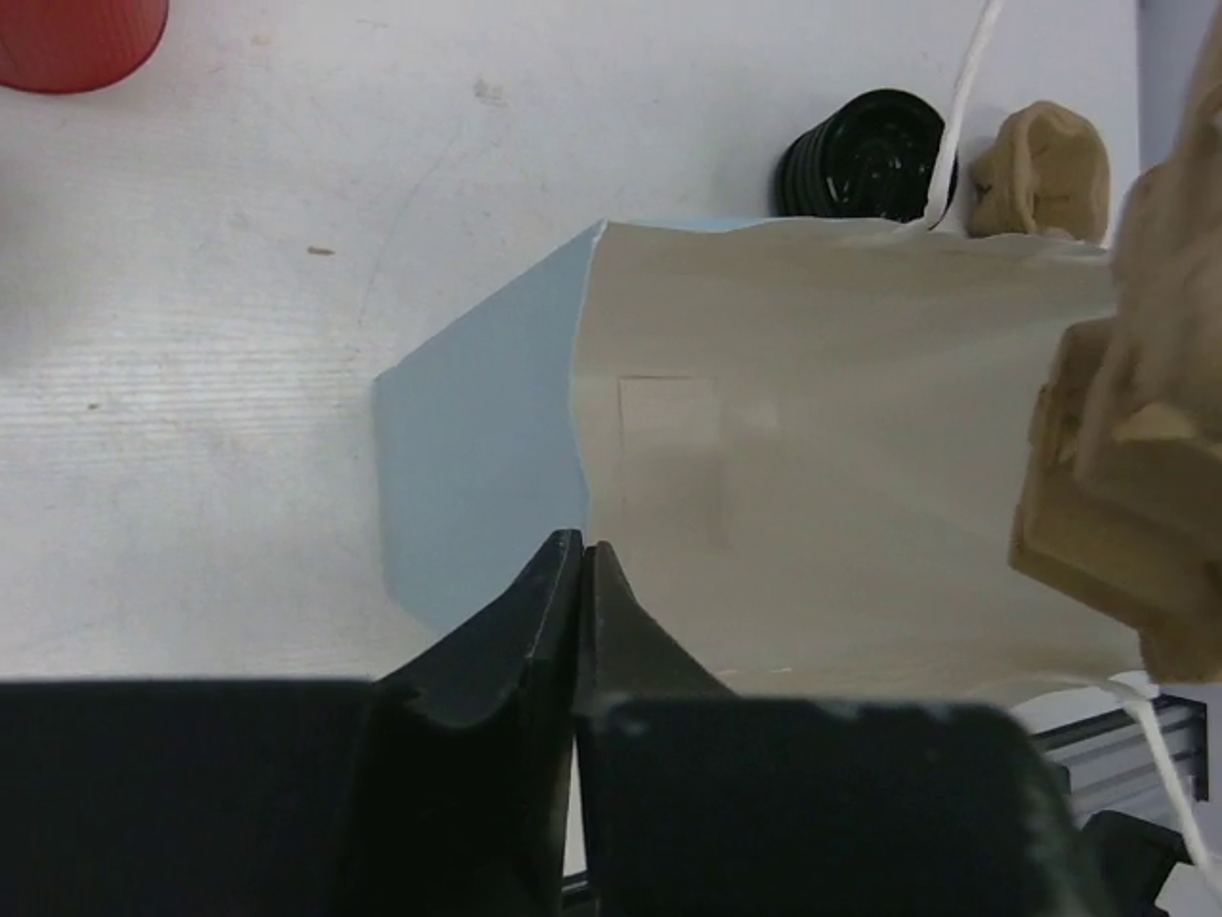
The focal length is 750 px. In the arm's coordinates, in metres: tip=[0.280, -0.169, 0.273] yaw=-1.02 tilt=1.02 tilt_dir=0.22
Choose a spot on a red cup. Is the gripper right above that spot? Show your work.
Red cup: pixel (62, 46)
Where the gripper would land: (367, 525)
Error right in the image ~ -0.129 m
Error up in the image ~ 0.189 m
Image right, in the arm's axes = (cos(yaw), sin(yaw)) = (cos(-1.02), sin(-1.02)) = (0.523, -0.852)
Image up, in the arm's axes = (-sin(yaw), cos(yaw)) = (0.852, 0.523)
Move = error right * image right + error up * image up = -0.129 * (0.523, -0.852) + 0.189 * (0.852, 0.523) = (0.094, 0.209) m
New position = tip + move = (0.280, -0.169) + (0.094, 0.209) = (0.374, 0.040) m
Distance to move = sqrt(0.094**2 + 0.209**2) = 0.229 m
Lined up (within 0.02 m)? 0.229 >= 0.02, so no
